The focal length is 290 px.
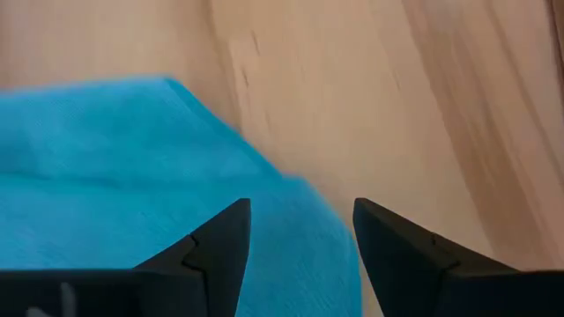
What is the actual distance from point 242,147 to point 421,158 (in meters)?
0.101

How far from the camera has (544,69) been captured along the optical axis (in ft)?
0.569

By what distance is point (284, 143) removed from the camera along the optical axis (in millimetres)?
163

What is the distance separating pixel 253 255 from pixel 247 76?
0.102m

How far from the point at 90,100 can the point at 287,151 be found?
0.115 meters

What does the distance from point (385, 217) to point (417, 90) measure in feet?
0.372

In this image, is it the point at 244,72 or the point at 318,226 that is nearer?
the point at 318,226

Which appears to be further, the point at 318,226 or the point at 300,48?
the point at 300,48

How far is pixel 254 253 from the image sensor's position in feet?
0.472

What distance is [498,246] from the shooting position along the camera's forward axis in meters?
0.152

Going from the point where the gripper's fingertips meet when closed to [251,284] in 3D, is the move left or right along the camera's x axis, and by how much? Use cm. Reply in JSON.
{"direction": "left", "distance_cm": 2.5}

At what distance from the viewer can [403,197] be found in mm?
157

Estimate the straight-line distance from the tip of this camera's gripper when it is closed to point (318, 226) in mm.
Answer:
42

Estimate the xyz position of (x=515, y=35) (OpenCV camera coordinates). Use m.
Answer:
(0.148, -0.078, 0.178)

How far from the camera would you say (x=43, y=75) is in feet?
0.560

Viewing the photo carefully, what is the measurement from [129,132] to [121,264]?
2.74 inches

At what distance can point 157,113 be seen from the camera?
0.522 feet

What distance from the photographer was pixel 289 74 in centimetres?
17.2

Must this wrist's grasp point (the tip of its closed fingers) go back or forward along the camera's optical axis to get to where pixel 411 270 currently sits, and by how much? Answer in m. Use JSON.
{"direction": "back", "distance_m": 0.039}

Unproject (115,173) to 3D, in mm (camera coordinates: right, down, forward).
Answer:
(-90, 7, 156)

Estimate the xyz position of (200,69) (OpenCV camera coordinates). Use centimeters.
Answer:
(-4.8, -5.5, 17.2)

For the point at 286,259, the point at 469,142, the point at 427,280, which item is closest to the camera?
the point at 427,280

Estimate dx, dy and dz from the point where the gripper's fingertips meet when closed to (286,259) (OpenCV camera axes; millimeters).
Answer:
(-8, 31, 34)

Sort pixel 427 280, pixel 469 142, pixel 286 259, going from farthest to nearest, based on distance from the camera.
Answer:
1. pixel 469 142
2. pixel 286 259
3. pixel 427 280

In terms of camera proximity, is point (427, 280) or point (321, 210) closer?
point (427, 280)

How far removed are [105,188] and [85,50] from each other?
8.9 centimetres

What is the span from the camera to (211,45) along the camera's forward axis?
17.5 cm
